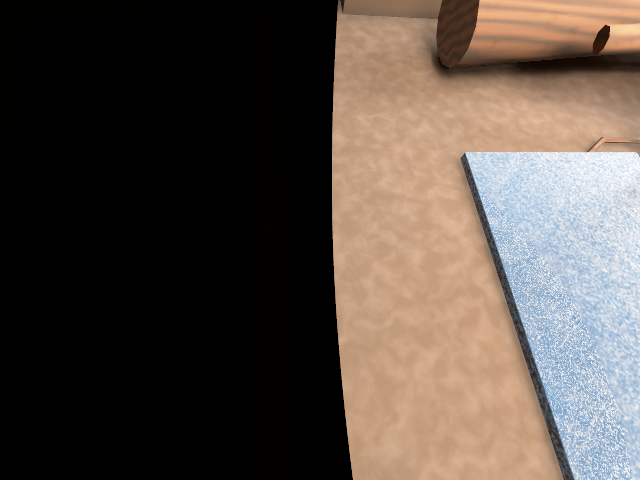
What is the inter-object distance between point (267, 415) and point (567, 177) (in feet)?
3.510

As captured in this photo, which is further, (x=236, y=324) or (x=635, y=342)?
(x=635, y=342)

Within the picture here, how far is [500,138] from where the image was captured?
102.3cm

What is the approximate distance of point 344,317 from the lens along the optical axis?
73.2cm

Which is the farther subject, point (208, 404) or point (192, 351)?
point (208, 404)

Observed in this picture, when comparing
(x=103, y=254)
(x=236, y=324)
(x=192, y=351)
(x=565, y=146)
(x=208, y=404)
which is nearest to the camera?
(x=103, y=254)

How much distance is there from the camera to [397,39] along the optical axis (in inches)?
47.10

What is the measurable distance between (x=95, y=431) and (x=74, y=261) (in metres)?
0.068

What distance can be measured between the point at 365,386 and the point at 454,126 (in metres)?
0.865

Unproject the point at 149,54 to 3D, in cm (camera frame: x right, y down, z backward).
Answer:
(-10.1, -10.9, -18.0)

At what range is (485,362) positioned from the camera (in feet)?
2.355

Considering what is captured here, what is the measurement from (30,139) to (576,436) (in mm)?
939

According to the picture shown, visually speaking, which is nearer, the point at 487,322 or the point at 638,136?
the point at 487,322

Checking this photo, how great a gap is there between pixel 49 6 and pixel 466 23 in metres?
1.122

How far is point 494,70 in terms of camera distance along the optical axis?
1.170 m

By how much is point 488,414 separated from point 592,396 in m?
0.234

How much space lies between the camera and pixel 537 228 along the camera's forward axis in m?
0.845

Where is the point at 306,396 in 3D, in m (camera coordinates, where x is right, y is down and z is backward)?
(-0.003, 0.031, -0.061)

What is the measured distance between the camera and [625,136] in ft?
3.546

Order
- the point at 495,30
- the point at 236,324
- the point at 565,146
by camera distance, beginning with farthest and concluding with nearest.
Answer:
1. the point at 565,146
2. the point at 495,30
3. the point at 236,324

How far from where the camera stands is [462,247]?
83.9 centimetres

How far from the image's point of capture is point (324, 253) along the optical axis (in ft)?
0.081

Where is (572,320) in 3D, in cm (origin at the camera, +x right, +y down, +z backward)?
(61.5, 19.6, -74.3)
